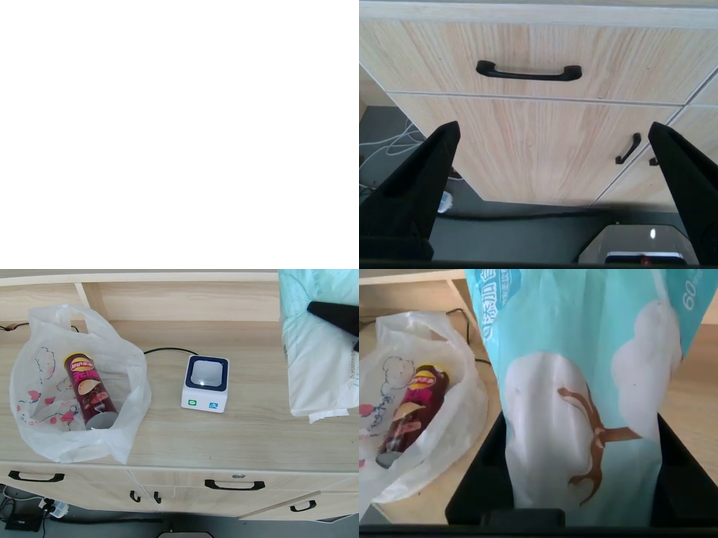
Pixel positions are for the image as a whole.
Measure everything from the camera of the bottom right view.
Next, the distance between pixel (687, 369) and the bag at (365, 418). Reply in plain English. Around 58.7 cm.
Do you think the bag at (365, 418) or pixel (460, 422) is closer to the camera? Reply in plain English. The nearer one is pixel (460, 422).
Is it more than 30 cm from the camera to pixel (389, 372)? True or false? True
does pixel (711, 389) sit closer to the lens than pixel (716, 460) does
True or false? False
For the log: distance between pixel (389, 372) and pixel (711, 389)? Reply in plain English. That's roughly 58.2 cm.
